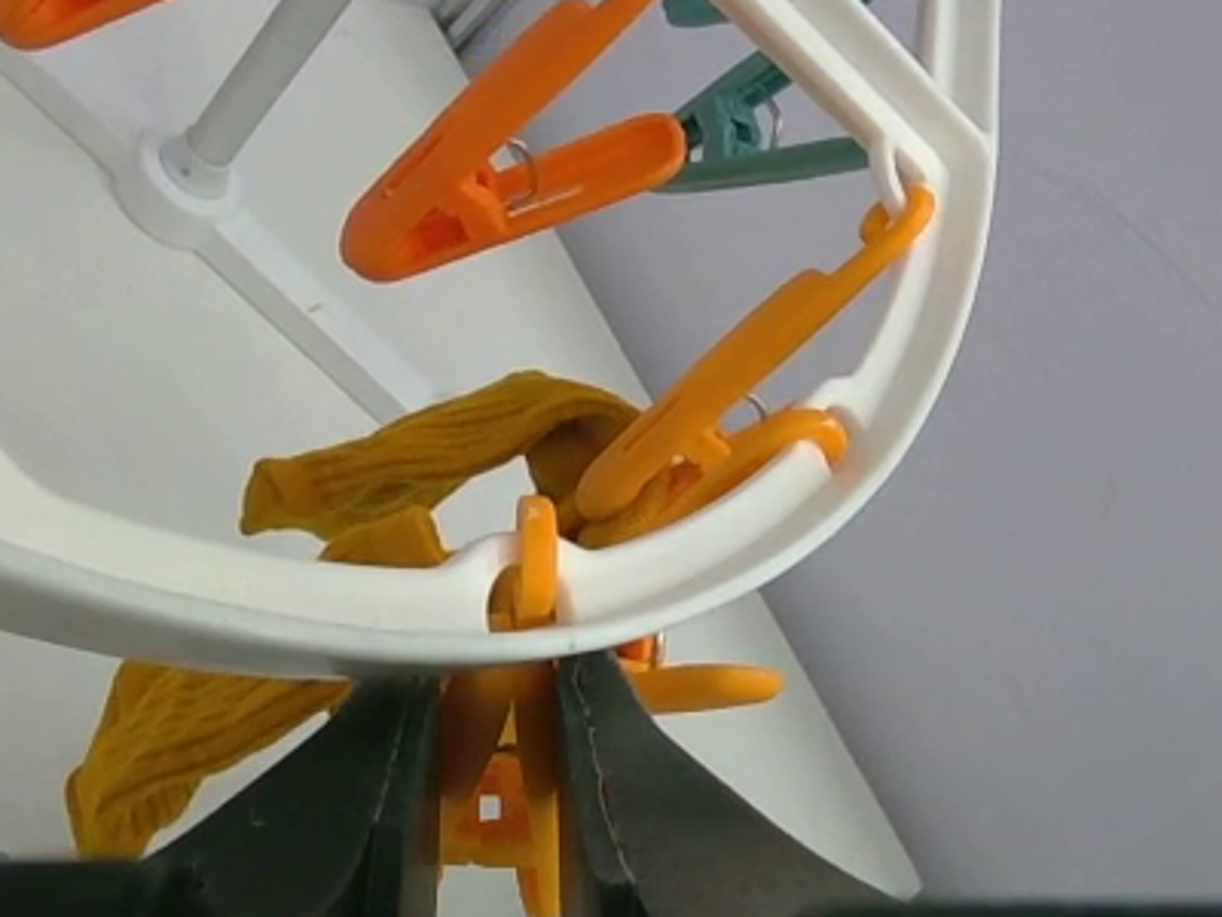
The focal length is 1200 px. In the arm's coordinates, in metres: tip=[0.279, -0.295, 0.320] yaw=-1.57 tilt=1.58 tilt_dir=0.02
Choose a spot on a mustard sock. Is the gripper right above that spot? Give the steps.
Mustard sock: at (386, 475)
Spot straight below the gripper: (496, 659)
Gap right in the image ≈ -0.006 m
Gap up in the image ≈ 0.042 m
Image right, in the arm's axes = (cos(yaw), sin(yaw)) = (cos(-1.57), sin(-1.57)) = (0.001, -1.000)
Image up, in the arm's axes = (-sin(yaw), cos(yaw)) = (1.000, 0.001)
Move = gap right × image right + gap up × image up = -0.006 × (0.001, -1.000) + 0.042 × (1.000, 0.001) = (0.042, 0.006) m
Target = tip + move = (0.279, -0.295) + (0.042, 0.006) = (0.321, -0.289) m
Distance to move = √(0.042² + 0.006²) = 0.042 m
Lined up (within 0.02 m)? 0.042 ≥ 0.02, so no
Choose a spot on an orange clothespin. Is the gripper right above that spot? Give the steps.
Orange clothespin: at (499, 826)
Spot straight below the gripper: (496, 659)
Gap right in the image ≈ 0.004 m
Gap up in the image ≈ -0.020 m
Image right, in the arm's axes = (cos(yaw), sin(yaw)) = (cos(-1.57), sin(-1.57)) = (0.001, -1.000)
Image up, in the arm's axes = (-sin(yaw), cos(yaw)) = (1.000, 0.001)
Move = gap right × image right + gap up × image up = 0.004 × (0.001, -1.000) + (-0.020) × (1.000, 0.001) = (-0.020, -0.004) m
Target = tip + move = (0.279, -0.295) + (-0.020, -0.004) = (0.259, -0.299) m
Distance to move = √((-0.020)² + (-0.004)²) = 0.02040 m
Lined up (within 0.02 m)? 0.02040 ≥ 0.02, so no
